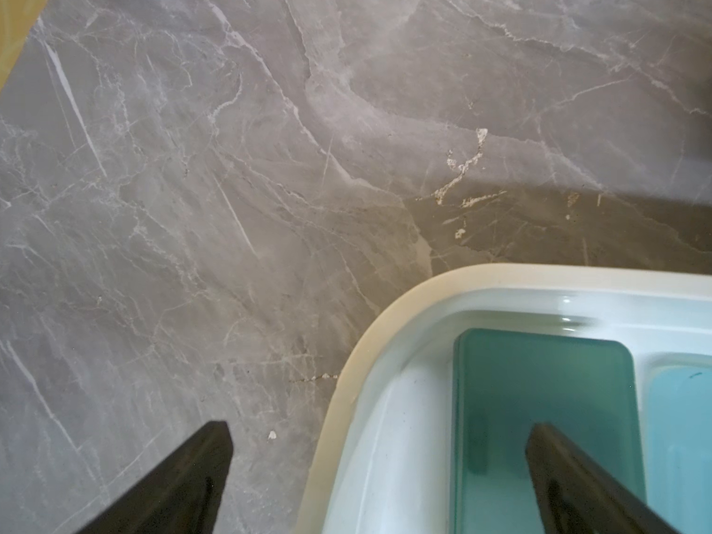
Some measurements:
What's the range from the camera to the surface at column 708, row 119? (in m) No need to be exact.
0.19

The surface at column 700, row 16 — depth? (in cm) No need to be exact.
21

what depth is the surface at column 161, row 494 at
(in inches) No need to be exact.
3

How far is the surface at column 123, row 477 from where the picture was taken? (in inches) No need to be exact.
7

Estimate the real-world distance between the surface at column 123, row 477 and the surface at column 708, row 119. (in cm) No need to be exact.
42

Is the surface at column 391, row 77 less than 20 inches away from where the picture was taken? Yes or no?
yes

